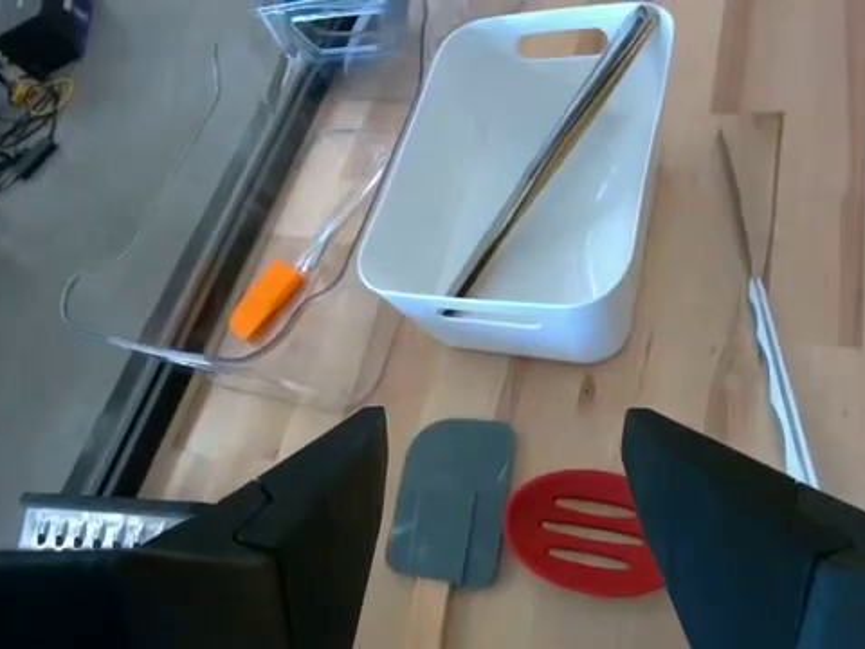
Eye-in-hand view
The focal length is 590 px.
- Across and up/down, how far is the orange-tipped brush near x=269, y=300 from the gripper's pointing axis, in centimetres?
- The alignment correction needed for the orange-tipped brush near x=269, y=300 in the gripper's own frame is 14.1 centimetres left and 6.5 centimetres down.
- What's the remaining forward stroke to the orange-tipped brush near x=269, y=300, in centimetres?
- The fingertips would draw even with the orange-tipped brush near x=269, y=300 after a forward move of 29.7 centimetres.
